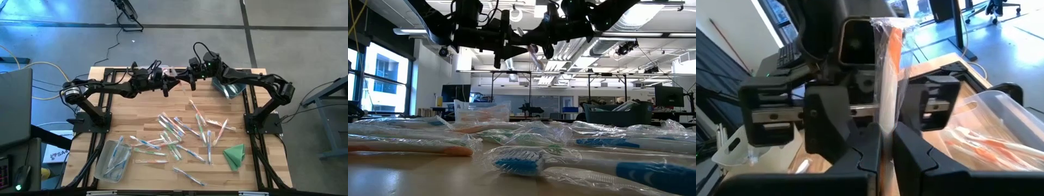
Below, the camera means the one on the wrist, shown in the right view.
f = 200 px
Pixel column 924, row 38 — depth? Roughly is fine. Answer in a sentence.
From the lens, pixel column 924, row 38 is about 125 inches away.
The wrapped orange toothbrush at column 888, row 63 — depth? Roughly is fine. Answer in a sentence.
From the lens, the wrapped orange toothbrush at column 888, row 63 is about 4 inches away.
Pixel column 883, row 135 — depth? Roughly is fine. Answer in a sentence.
From the lens, pixel column 883, row 135 is about 4 inches away.
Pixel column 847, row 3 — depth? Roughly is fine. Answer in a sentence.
From the lens, pixel column 847, row 3 is about 6 inches away.
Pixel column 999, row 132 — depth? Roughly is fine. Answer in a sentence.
From the lens, pixel column 999, row 132 is about 15 inches away.
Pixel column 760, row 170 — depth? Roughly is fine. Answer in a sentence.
From the lens, pixel column 760, row 170 is about 19 inches away.
